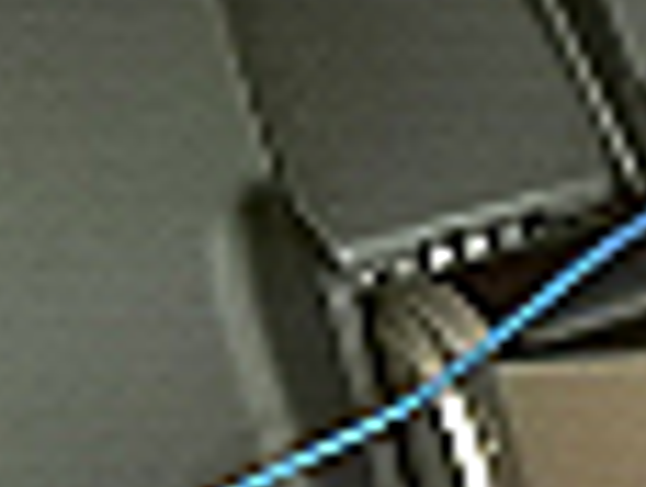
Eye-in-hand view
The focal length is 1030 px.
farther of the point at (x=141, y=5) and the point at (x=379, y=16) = point at (x=379, y=16)
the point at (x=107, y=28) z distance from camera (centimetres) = 43
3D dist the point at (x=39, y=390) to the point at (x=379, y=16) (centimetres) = 24
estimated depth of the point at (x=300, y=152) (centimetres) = 47
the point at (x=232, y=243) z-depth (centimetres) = 42
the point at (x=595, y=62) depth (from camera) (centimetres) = 52
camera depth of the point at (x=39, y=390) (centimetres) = 40
